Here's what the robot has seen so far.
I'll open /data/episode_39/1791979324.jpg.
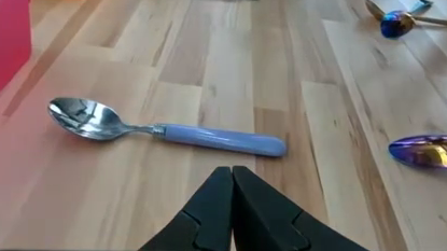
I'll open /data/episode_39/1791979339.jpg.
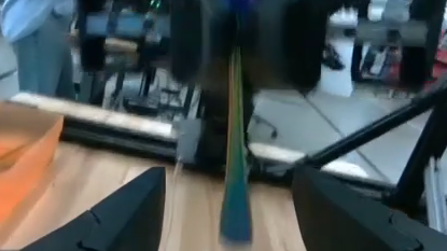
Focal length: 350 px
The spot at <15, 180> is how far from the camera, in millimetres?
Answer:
371 mm
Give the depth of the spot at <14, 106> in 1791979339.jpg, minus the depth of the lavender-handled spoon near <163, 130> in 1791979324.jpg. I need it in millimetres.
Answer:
258 mm
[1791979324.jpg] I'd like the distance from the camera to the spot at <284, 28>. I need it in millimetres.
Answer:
406 mm
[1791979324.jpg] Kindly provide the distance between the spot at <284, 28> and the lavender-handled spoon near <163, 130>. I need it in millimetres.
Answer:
228 mm
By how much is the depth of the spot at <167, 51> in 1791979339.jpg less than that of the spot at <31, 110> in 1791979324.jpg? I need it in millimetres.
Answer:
62 mm
